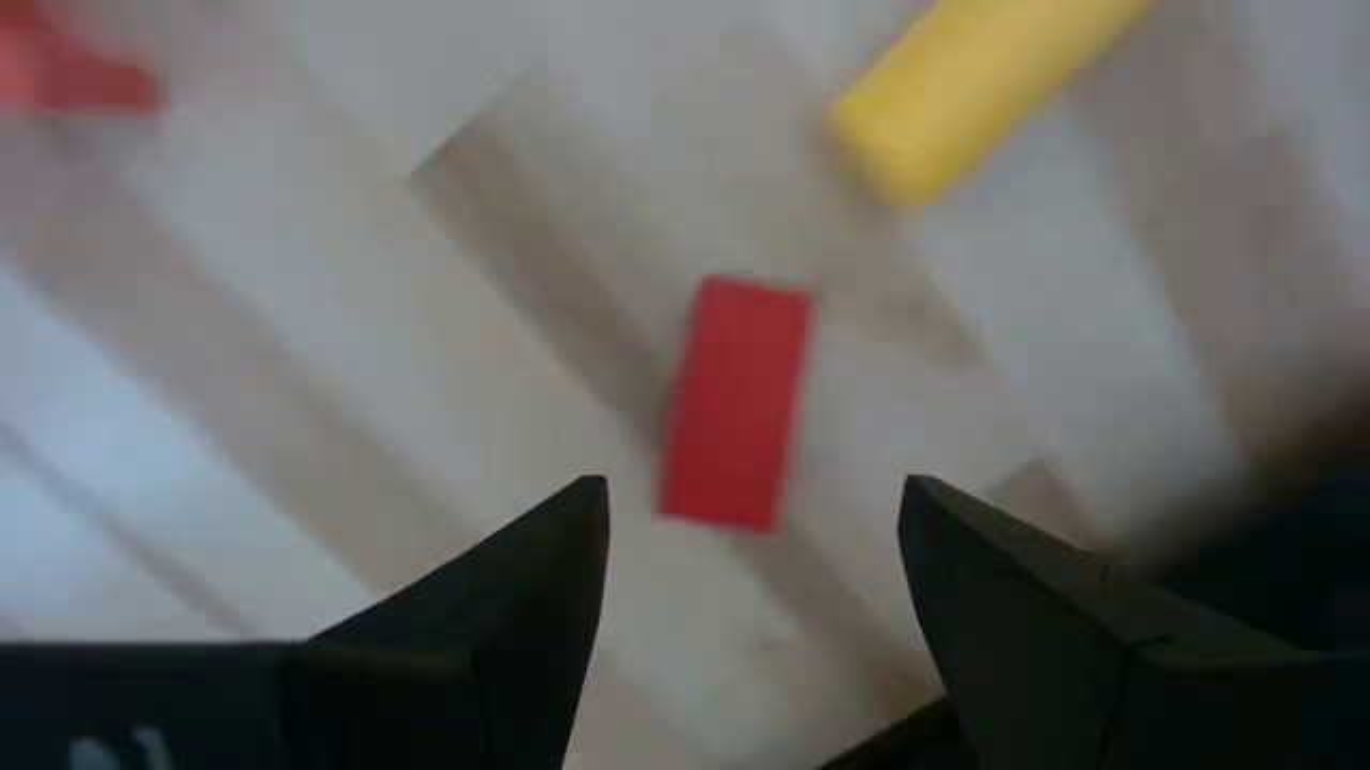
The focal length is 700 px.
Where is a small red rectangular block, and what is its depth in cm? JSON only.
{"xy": [733, 401], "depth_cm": 17.6}
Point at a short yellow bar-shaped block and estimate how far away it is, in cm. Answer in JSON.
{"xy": [990, 88], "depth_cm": 13.5}
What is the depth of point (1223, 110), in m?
0.16
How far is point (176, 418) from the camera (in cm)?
18.3
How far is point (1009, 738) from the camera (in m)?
0.08
